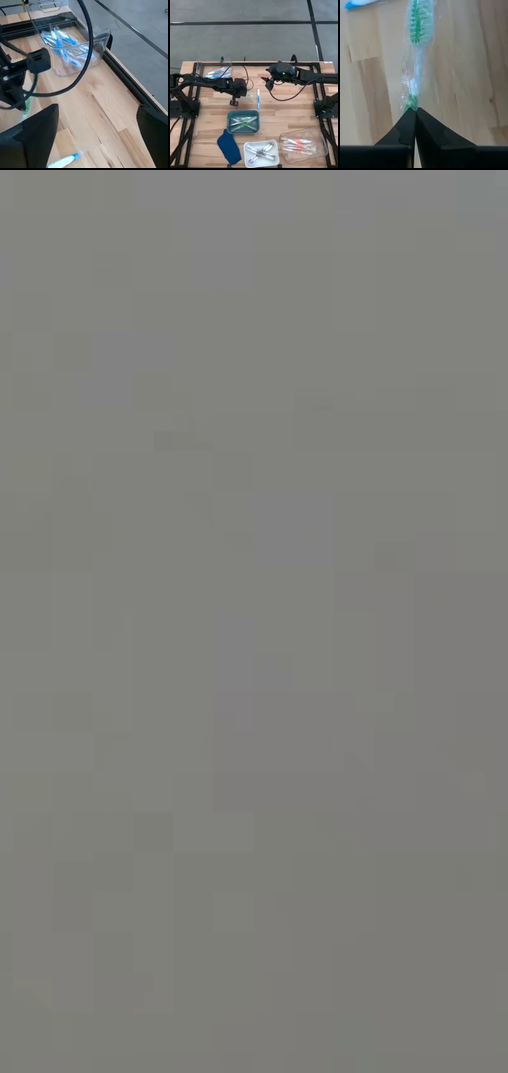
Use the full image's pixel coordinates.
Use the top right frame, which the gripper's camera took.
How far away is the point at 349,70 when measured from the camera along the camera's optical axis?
0.161 m

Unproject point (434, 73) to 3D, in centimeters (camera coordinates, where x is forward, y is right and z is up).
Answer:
(15.0, 1.0, 1.0)

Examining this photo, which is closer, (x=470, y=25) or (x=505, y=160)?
(x=505, y=160)

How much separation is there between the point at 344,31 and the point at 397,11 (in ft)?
0.214

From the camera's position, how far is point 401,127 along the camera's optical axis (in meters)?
0.072

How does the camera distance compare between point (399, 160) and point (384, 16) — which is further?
point (384, 16)

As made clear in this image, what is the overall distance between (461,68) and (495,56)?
1.19 inches

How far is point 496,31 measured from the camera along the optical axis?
14.3 centimetres

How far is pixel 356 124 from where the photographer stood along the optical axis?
0.529 ft

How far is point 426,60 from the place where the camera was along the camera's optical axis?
0.151 metres

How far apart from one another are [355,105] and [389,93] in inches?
1.70

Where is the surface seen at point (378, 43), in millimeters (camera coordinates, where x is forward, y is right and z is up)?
(157, -48, 43)

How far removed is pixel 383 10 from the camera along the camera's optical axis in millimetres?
156

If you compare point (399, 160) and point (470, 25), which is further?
point (470, 25)

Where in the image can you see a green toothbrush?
[417,67]

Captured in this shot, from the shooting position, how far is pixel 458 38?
14.7 cm

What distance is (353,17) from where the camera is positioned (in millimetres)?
160

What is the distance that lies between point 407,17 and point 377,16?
0.033 meters
